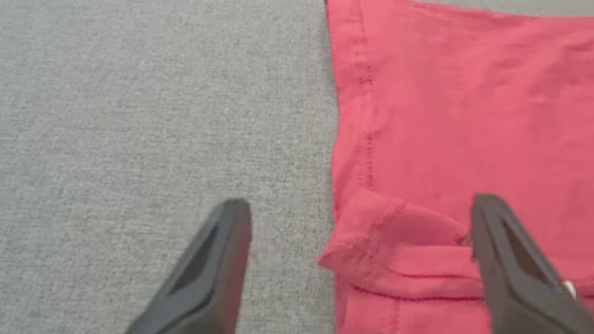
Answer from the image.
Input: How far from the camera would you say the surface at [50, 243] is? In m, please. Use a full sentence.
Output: From the viewpoint of this photo, the surface at [50, 243] is 0.21m away.
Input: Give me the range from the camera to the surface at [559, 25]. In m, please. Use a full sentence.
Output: The range from the camera to the surface at [559, 25] is 0.32m.
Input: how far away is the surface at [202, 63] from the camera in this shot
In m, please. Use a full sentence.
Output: Seen from the camera, the surface at [202, 63] lies at a depth of 0.29m.
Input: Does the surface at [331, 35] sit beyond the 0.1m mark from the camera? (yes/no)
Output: yes
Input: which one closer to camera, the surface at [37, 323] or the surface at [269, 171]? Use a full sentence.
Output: In this photo, of the surface at [37, 323] and the surface at [269, 171], the one closer to the camera is the surface at [37, 323].
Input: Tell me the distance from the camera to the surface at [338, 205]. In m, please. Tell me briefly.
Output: Measured from the camera, the surface at [338, 205] is 0.21m away.
